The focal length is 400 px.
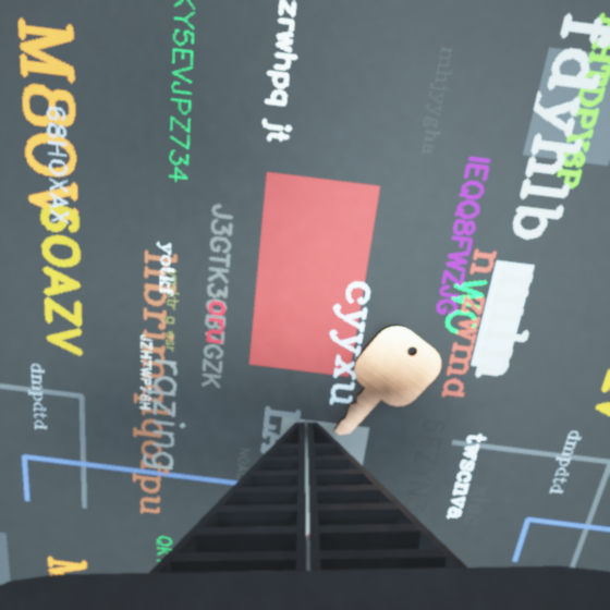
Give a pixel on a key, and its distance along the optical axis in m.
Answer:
(390, 373), 0.146 m

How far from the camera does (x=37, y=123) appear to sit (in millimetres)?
131

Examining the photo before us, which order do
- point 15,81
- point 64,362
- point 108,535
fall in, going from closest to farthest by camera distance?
point 15,81, point 64,362, point 108,535

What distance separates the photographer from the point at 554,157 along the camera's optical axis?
0.128 meters

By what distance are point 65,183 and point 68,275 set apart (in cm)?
3.2

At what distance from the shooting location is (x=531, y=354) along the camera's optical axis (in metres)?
0.146

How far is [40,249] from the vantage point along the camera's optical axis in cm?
14.1

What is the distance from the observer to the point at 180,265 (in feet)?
0.463

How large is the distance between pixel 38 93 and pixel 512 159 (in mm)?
154

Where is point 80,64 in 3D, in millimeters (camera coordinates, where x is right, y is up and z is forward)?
(-71, 76, 126)

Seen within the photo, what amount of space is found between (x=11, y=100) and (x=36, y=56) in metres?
0.016

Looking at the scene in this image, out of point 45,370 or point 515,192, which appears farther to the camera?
point 45,370

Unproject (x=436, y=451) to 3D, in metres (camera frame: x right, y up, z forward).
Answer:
(0.052, -0.057, 0.157)

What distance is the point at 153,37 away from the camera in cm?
12.3

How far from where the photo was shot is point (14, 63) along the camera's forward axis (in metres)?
0.126

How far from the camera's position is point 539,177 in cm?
13.0

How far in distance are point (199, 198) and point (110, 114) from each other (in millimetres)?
38
